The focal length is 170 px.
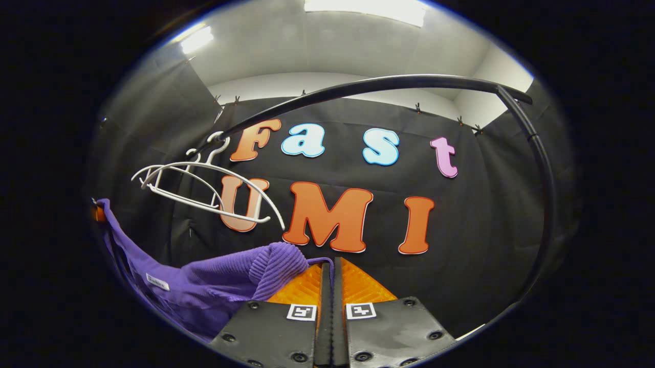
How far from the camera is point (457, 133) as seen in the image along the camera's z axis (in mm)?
825

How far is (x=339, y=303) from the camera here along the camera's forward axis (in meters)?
0.072

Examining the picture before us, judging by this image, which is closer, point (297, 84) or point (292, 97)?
point (292, 97)

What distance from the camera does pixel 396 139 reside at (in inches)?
31.93

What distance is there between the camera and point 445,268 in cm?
56.0

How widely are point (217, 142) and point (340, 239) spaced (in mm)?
601

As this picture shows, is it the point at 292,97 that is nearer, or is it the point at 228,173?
the point at 228,173

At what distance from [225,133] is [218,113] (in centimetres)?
121.2

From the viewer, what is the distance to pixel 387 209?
68.7cm

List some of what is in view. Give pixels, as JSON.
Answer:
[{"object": "ribbed hem", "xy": [276, 262]}]

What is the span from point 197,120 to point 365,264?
4.759 ft

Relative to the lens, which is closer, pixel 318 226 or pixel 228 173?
pixel 228 173

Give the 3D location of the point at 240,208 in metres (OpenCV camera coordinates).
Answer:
(-0.470, 0.126, 0.773)

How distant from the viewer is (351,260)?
0.630 m

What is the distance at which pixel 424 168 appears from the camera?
29.17 inches

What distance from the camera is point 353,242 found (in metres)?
0.651

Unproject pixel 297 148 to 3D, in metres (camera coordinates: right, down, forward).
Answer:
(-0.167, -0.237, 0.844)

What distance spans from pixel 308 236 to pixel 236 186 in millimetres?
508
